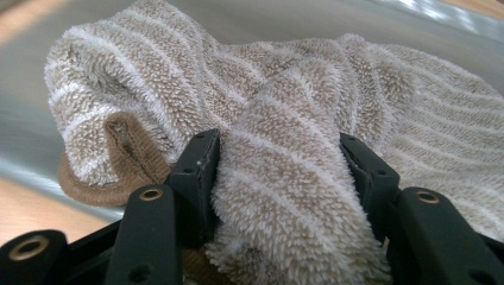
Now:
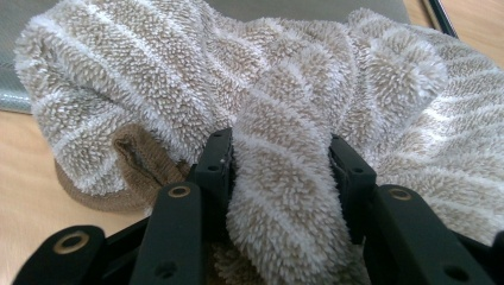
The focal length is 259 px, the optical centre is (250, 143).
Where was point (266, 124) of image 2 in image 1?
moved
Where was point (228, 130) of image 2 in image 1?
moved
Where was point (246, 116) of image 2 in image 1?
moved
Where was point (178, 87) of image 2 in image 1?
moved
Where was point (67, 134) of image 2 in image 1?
moved
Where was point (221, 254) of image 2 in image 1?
moved
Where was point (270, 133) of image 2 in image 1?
moved
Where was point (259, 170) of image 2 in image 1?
moved
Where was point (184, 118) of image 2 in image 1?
moved
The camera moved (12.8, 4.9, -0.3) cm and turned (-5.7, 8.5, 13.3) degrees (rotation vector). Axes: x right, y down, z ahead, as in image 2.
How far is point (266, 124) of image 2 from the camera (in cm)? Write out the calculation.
Match in image 1: it moved, so can't triangulate
Depth by eye ≈ 8.7 cm
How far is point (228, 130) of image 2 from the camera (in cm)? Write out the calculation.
Match in image 1: it moved, so can't triangulate
Depth by eye ≈ 9.3 cm
